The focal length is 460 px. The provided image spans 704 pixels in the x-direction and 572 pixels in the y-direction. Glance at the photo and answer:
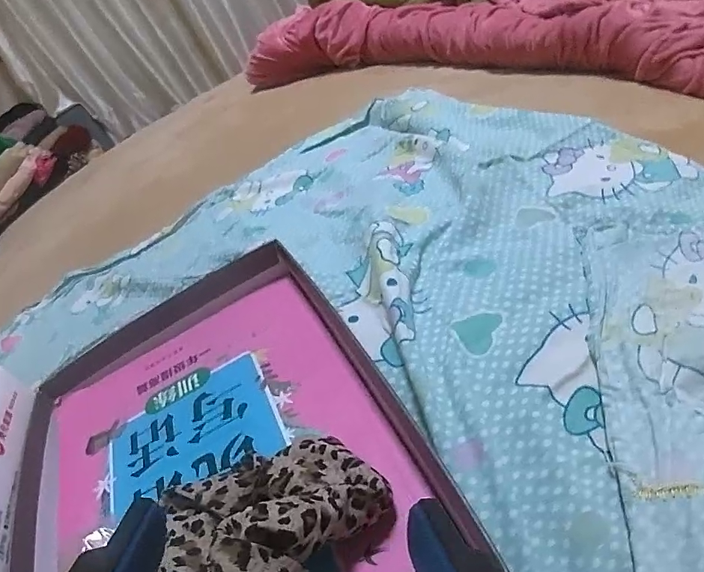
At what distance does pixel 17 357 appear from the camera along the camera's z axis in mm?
470

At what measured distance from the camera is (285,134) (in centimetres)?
68.1

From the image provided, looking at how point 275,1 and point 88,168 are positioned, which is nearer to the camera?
point 88,168

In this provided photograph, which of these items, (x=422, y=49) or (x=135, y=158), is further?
(x=135, y=158)

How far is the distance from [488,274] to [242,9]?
114.94 inches

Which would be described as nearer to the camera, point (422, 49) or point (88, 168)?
point (422, 49)

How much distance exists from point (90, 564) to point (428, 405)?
16.2 centimetres

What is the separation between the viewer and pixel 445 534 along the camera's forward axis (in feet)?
0.300

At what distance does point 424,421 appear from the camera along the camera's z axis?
0.205 metres

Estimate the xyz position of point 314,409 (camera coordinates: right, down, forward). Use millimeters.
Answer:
(-19, 64, 235)

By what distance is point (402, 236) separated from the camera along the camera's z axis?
315 millimetres

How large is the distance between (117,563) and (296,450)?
0.125 m

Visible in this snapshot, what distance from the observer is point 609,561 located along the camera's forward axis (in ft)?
0.422

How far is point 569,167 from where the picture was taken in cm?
32.2

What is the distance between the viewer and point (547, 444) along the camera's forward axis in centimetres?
17.3

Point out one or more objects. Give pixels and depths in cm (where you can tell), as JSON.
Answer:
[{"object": "leopard-print scrunchie", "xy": [269, 532], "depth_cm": 13.0}, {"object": "cartoon-cat sheet", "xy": [599, 323], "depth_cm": 20.8}, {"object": "shallow box tray", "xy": [165, 315], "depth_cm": 32.8}, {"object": "pink duvet", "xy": [599, 16]}]

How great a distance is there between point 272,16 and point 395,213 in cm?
285.1

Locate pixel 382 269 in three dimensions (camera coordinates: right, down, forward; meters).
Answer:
(0.018, -0.010, 0.272)
